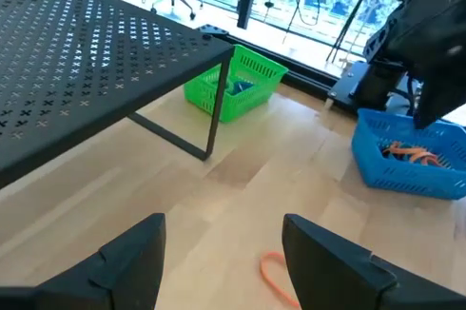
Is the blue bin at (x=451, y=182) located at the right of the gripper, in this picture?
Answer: yes
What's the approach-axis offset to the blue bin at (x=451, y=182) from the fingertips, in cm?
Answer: 25.6
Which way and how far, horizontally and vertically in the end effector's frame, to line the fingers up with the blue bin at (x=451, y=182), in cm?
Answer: right 30.6 and down 8.2
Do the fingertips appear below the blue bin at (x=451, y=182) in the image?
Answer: yes
